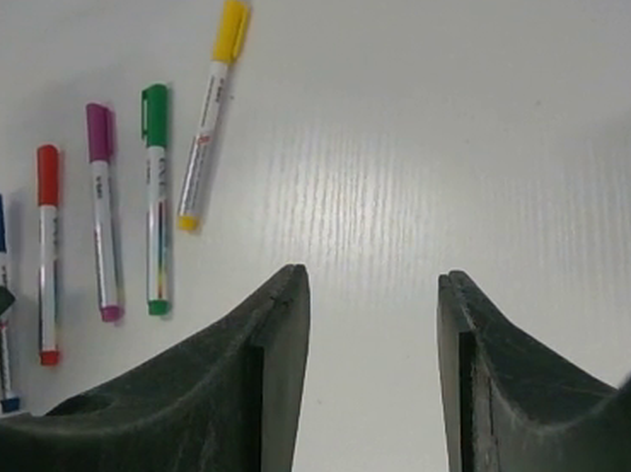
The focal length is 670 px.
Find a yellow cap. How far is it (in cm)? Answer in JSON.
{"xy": [234, 17], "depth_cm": 39.7}
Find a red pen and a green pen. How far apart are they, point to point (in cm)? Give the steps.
Red pen: at (48, 154), depth ≈ 43.4 cm
Green pen: at (154, 99), depth ≈ 40.6 cm
Gap in the image plane ≈ 8.5 cm
Depth gap = 43.4 - 40.6 = 2.8 cm
Total distance = √(gap in the image plane² + depth gap²) = √(8.5² + 2.8²) = 8.9 cm
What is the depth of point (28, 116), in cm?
46.0
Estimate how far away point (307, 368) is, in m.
0.330
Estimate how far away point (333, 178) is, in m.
0.352
